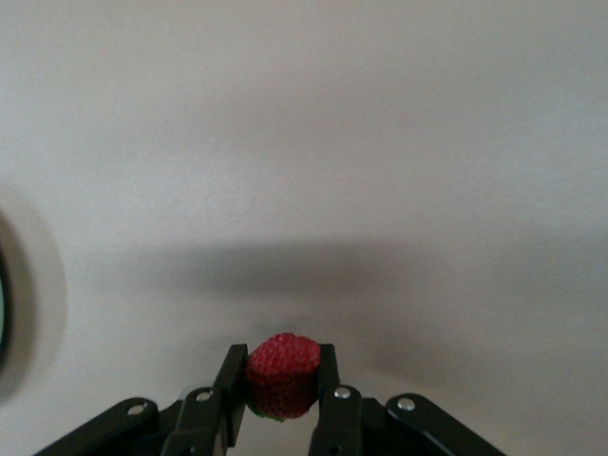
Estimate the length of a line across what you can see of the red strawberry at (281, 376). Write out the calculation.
Actual size ≈ 3.2 cm
Endpoints: (278, 420), (285, 333)
Size in the image = sqrt((285 - 278)^2 + (420 - 333)^2) = 87 px
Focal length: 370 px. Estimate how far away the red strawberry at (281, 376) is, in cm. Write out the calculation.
Depth = focal length * actual size / size in the image = 370 * 3.2 / 87 = 13.6 cm
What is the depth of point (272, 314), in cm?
21.7
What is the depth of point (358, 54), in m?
0.19
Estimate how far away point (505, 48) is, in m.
0.17
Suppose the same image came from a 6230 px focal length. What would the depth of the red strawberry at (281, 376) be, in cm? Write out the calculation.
Depth = focal length * actual size / size in the image = 6230 * 3.2 / 87 = 229.1 cm
